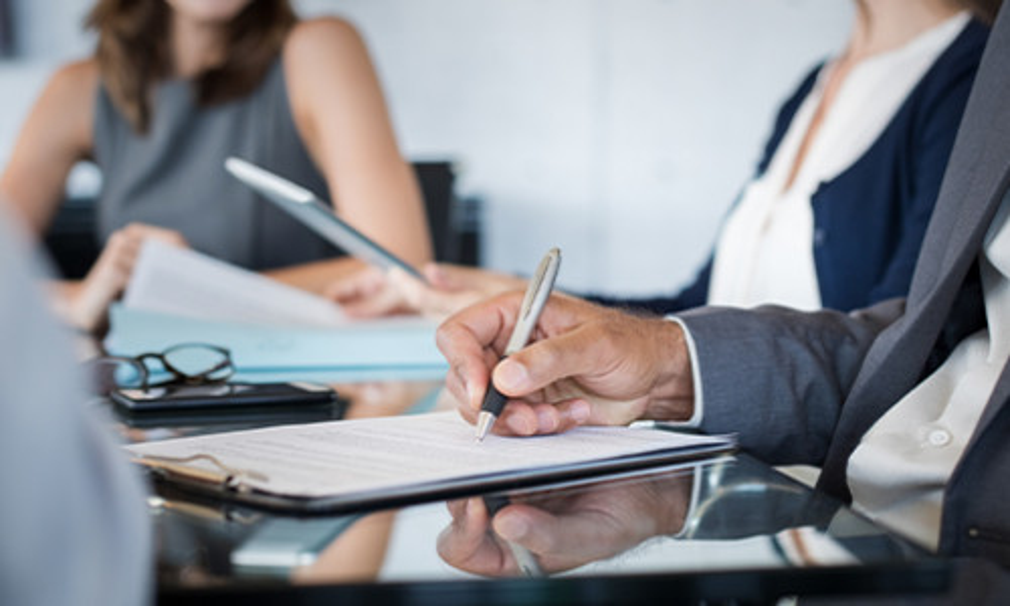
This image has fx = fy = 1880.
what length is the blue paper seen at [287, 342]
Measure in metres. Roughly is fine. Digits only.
0.3

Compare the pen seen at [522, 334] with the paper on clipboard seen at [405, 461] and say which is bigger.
paper on clipboard

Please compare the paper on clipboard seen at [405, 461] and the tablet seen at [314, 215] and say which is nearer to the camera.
paper on clipboard

